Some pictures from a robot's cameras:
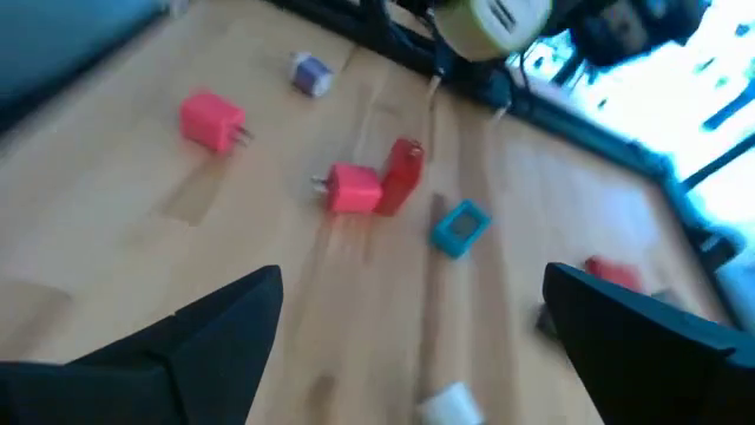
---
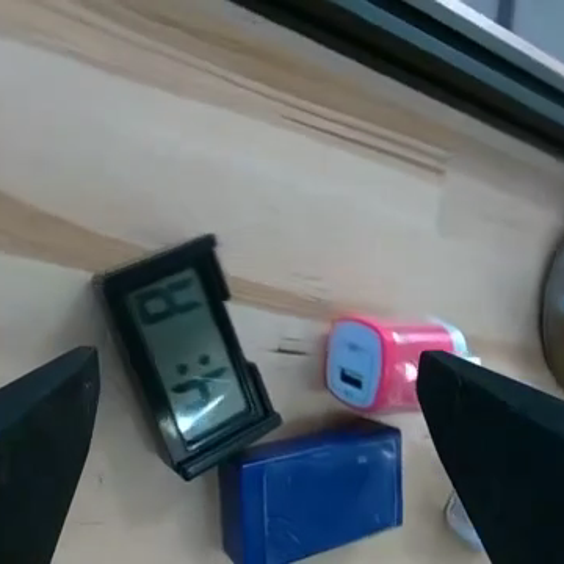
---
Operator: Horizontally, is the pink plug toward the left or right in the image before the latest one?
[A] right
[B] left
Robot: B
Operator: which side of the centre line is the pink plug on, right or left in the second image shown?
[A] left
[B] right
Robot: B
